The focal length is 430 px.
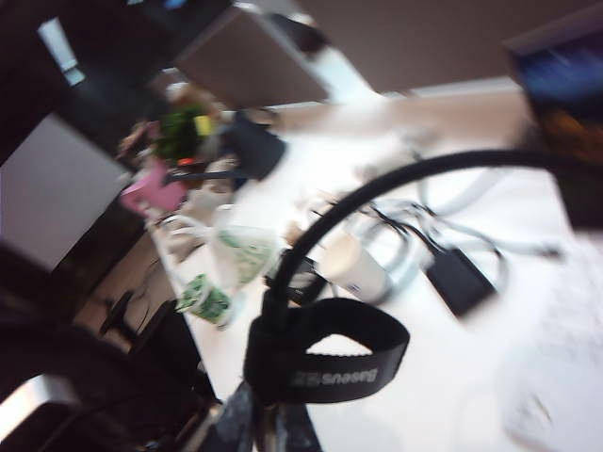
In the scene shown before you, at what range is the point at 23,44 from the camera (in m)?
3.988

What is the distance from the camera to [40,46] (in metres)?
4.053

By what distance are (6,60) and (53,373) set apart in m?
3.772

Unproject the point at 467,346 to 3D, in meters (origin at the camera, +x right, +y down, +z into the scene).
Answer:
(0.178, 0.134, 0.476)

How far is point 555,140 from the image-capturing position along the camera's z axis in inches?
16.27

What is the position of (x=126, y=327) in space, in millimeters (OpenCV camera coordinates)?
(-855, 487, 2042)

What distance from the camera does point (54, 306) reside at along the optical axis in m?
4.646

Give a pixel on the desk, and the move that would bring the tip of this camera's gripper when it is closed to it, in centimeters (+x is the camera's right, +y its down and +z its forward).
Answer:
(452, 396), offset (16.2, 14.4, 35.6)

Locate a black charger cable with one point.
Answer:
(377, 184)

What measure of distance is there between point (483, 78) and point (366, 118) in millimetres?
361

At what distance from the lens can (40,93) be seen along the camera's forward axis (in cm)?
409.6

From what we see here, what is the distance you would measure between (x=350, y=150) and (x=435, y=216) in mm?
385

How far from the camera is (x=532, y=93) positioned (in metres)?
0.403

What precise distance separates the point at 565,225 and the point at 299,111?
1.077 metres

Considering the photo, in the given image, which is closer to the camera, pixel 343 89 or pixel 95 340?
pixel 343 89

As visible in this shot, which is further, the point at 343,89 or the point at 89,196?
the point at 89,196

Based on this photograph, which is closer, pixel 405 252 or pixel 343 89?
pixel 405 252

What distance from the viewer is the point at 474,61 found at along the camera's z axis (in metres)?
0.665

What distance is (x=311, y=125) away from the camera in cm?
126.0
